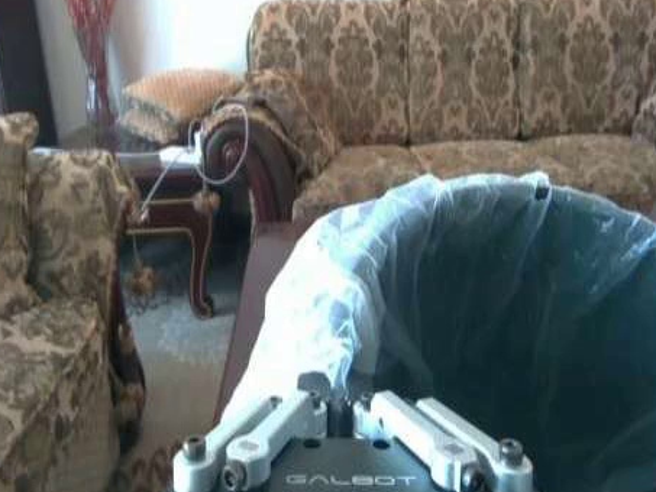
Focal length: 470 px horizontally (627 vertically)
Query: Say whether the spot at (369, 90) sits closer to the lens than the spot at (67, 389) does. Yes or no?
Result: no
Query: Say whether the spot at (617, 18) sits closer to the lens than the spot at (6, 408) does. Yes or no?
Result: no
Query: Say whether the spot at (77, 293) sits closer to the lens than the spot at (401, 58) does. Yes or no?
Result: yes
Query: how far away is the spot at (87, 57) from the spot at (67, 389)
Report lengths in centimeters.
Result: approx. 175 cm
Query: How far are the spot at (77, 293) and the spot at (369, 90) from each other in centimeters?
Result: approx. 150 cm
